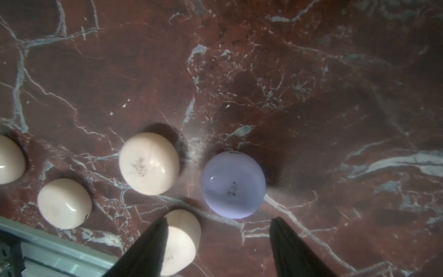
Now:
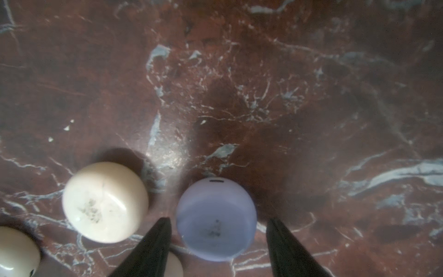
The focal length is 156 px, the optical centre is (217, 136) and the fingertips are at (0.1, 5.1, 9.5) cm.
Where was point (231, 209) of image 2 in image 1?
[246, 174]
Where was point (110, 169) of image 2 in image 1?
[155, 137]
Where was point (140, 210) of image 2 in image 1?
[174, 172]
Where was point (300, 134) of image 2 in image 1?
[306, 121]
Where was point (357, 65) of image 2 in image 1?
[359, 65]
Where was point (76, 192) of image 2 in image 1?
[130, 151]
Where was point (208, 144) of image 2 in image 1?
[230, 125]
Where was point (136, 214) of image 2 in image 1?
[171, 174]
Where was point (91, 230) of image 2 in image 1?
[137, 182]
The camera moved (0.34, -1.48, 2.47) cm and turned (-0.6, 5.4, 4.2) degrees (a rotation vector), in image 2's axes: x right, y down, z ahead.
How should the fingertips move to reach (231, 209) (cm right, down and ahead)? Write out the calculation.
In image 1: (246, 174)
Lens distortion: small
Corrected for the turn = (246, 174) rotated by (0.6, -5.4, -4.2) degrees = (234, 170)
Shift in y = 170 - 209 = -39 px
Pixels from centre = 170 - 136 = 34 px
Depth = (focal length × move down - pixels from centre × move ahead) / shift = (156 × (-1.48) - 34 × 2.47) / (-39) = (-230.88 - 83.98) / (-39) = -314.86 / (-39) = 8.1 cm
Right of the camera ≈ 0.7 cm
Down from the camera ≈ 3.5 cm
Offset = (right, down, depth) - fingertips = (0.7, 3.5, 8.1) - (0.1, 5.1, 9.5) = (0.6, -1.6, -1.4) cm
Between the fingers? no
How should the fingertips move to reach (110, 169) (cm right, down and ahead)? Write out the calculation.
In image 1: (155, 137)
Lens distortion: small, but non-square pixels can throw off triangulation
Depth ≈ 9.1 cm
Right of the camera = (x - centre x) × depth / focal length = (110 - 217) × 9.1 / 156 = -6.2 cm
Down from the camera = (y - centre y) × depth / focal length = (169 - 136) × 9.1 / 156 = 1.9 cm
Offset = (right, down, depth) - fingertips = (-6.2, 1.9, 9.1) - (0.1, 5.1, 9.5) = (-6.3, -3.2, -0.4) cm
Between the fingers? no
